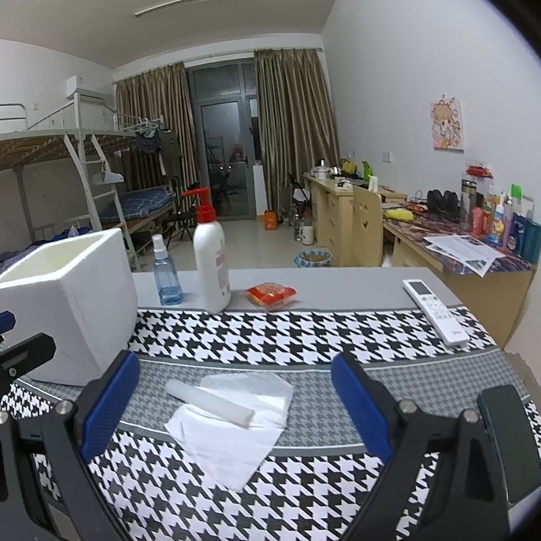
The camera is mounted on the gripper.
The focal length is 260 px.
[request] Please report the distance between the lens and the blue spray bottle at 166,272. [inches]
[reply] Approximately 17.2 inches.
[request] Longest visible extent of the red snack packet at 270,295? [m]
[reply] Around 0.078 metres long.
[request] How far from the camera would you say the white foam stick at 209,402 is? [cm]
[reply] It's 24.9 centimetres away.
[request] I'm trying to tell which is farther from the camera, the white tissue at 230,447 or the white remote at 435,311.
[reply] Looks like the white remote.
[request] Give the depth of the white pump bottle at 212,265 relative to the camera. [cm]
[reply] The white pump bottle at 212,265 sits about 38.2 centimetres away.
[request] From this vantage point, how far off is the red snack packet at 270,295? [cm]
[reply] 41.1 centimetres, roughly.
